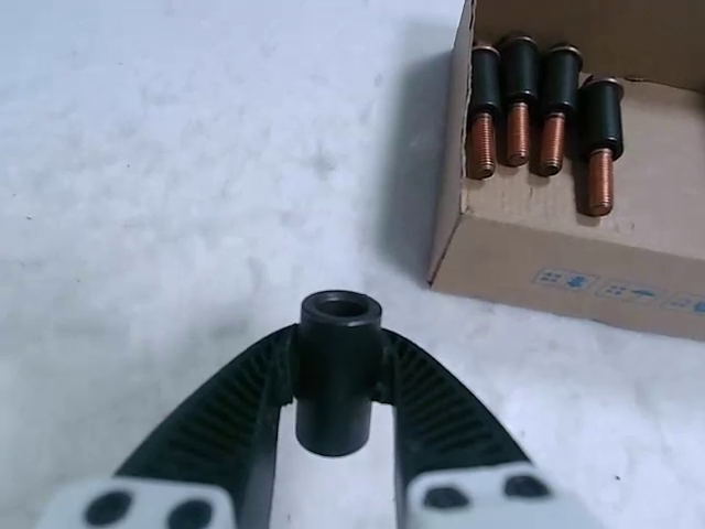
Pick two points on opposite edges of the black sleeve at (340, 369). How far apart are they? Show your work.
Real size ≈ 4.1 cm
Opposite edges: (340, 290), (340, 455)
Apparent size = 455 - 290 = 165 px
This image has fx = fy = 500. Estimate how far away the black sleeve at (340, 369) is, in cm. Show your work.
Distance = focal length * real size / apparent size = 500 * 4.1 / 165 = 12.4 cm
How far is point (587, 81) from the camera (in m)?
0.227
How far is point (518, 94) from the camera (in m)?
0.217
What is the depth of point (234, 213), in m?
0.210
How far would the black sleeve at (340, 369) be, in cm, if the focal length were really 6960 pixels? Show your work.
Distance = focal length * real size / apparent size = 6960 * 4.1 / 165 = 172.9 cm
